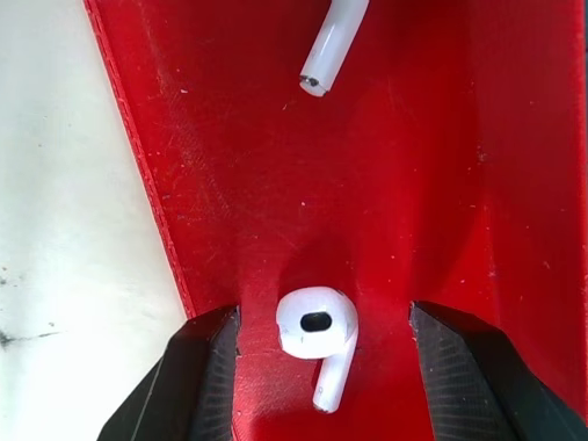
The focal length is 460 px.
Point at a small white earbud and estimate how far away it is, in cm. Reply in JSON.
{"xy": [316, 318], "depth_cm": 11.2}
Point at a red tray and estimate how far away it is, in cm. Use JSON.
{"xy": [432, 180], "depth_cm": 11.4}
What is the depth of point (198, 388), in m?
0.069
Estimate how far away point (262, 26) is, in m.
0.099
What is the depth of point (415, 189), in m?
0.114
